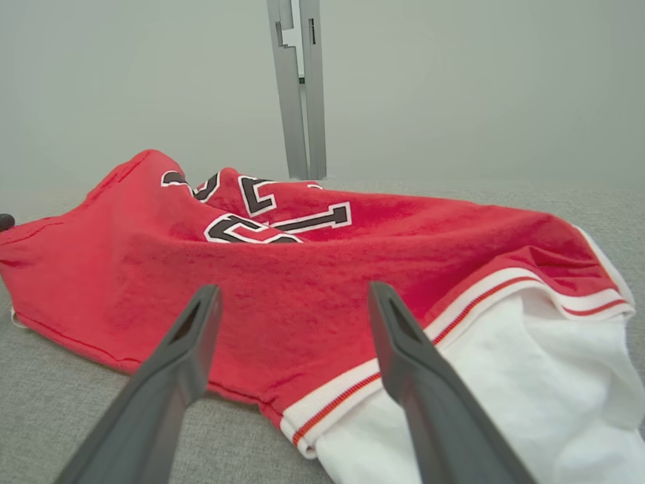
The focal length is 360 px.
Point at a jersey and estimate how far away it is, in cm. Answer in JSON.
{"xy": [430, 253], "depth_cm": 16.1}
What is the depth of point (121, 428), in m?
0.065
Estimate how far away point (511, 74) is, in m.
0.537
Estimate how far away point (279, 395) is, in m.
0.161
